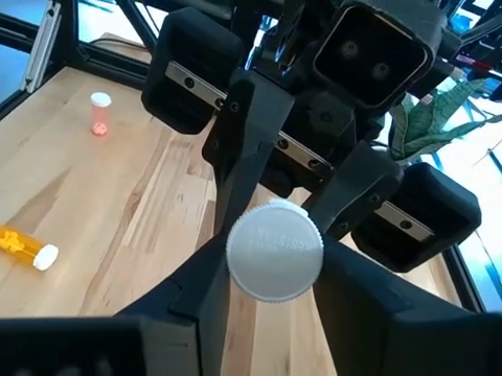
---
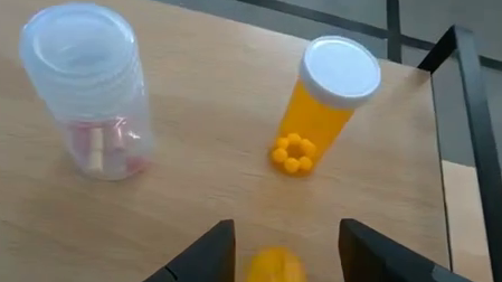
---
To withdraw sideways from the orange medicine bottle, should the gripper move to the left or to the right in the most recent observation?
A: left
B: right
A: left
